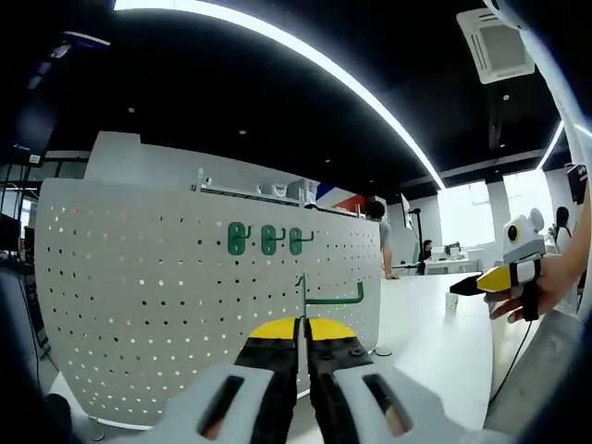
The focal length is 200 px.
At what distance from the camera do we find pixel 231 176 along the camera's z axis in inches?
111.97

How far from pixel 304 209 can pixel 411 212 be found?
212.7 centimetres

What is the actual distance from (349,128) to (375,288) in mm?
2704

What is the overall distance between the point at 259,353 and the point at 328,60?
186.4cm

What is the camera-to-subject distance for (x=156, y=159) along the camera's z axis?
209.5cm

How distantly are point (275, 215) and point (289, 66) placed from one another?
6.583 feet

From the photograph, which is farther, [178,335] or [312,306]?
[312,306]

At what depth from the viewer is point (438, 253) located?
3.202m

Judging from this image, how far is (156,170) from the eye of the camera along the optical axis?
209.1cm

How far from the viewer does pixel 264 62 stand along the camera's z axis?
1413 mm

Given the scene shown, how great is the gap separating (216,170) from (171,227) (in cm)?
284.3

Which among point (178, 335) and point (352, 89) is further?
point (352, 89)

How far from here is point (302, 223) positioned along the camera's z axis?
1.091 ft

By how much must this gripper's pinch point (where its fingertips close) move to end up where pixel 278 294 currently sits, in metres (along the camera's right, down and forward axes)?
(-0.028, 0.055, 0.161)

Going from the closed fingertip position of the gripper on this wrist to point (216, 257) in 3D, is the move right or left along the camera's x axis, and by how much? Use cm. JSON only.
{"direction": "left", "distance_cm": 10.3}

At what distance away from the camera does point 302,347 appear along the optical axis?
29.8cm

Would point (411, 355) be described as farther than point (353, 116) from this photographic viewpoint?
No

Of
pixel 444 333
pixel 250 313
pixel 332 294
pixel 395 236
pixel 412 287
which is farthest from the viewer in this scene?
pixel 395 236

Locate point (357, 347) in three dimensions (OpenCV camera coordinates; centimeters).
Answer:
(2.4, 5.0, 6.6)

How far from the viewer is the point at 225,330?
0.223m

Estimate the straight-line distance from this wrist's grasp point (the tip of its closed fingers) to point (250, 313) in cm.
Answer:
16.0

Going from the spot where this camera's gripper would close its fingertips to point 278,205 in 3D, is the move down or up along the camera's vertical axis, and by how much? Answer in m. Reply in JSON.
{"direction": "up", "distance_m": 0.082}

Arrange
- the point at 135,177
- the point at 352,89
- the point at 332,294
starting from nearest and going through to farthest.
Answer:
the point at 332,294 < the point at 352,89 < the point at 135,177

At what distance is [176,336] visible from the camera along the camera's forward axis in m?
0.180

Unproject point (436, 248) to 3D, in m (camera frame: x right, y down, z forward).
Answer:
(2.824, 0.466, 3.289)

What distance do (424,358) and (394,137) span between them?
3299mm

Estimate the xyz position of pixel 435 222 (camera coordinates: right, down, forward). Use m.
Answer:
(3.928, -0.093, 4.649)
